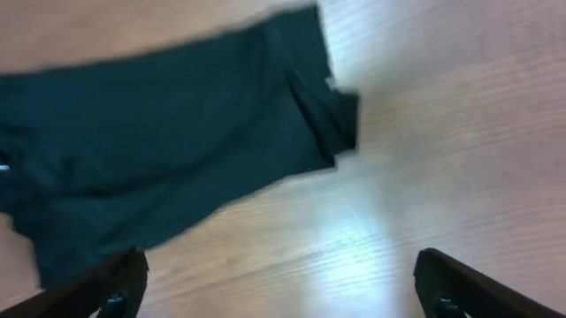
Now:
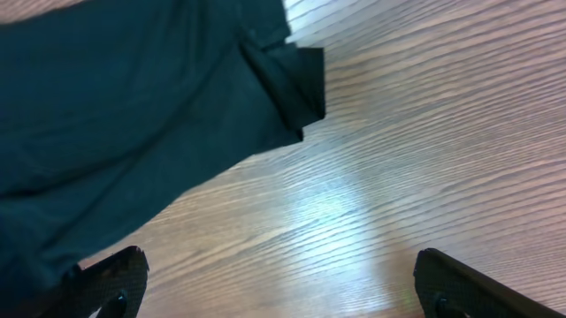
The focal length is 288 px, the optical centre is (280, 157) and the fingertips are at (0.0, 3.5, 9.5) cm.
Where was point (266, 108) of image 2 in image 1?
[306, 137]
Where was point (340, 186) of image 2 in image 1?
[367, 215]
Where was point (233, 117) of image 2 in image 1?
[277, 143]
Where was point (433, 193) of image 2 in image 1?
[454, 224]
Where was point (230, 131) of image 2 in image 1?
[273, 155]
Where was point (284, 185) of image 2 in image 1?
[316, 209]
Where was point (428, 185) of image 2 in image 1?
[449, 218]
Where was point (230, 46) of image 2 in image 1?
[281, 85]
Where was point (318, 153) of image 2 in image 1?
[350, 183]
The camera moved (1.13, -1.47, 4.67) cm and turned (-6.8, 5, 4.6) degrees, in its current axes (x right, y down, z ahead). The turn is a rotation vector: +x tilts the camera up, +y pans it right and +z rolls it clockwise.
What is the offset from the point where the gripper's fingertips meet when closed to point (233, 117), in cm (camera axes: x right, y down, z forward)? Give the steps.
Same point in image 1: (277, 143)
Lens distortion: small
With the camera's turn undone = (277, 143) rotated by (6.8, -5, -4.6) degrees = (249, 110)
Disparity in x = 249 - 233 = 16 px
Pixels from centre = 249 - 280 = -31 px
Depth = (focal length * move right - pixels from centre * move ahead) / disparity = (288 * 1.13 - (-31) * 4.67) / 16 = (325.44 - (-144.77)) / 16 = 470.21 / 16 = 29.4 cm
Right of the camera ~ -4.7 cm
Down from the camera ~ -4.2 cm
Offset = (right, down, depth) - fingertips = (-4.7, -4.2, 29.4) - (0.0, 3.5, 9.5) = (-4.7, -7.7, 19.9) cm
Between the fingers? no
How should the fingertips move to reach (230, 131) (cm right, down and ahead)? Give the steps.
Same point in image 1: (273, 155)
Lens distortion: small
With the camera's turn undone = (273, 155) rotated by (6.8, -5, -4.6) degrees = (246, 122)
Disparity in x = 246 - 230 = 16 px
Pixels from centre = 246 - 280 = -34 px
Depth = (focal length * move right - pixels from centre * move ahead) / disparity = (288 * 1.13 - (-34) * 4.67) / 16 = (325.44 - (-158.78)) / 16 = 484.22 / 16 = 30.3 cm
Right of the camera = (x - centre x) * depth / focal length = (230 - 280) * 30.3 / 288 = -5.3 cm
Down from the camera = (y - centre y) * depth / focal length = (131 - 157) * 30.3 / 288 = -2.7 cm
Offset = (right, down, depth) - fingertips = (-5.3, -2.7, 30.3) - (0.0, 3.5, 9.5) = (-5.3, -6.2, 20.8) cm
Between the fingers? no
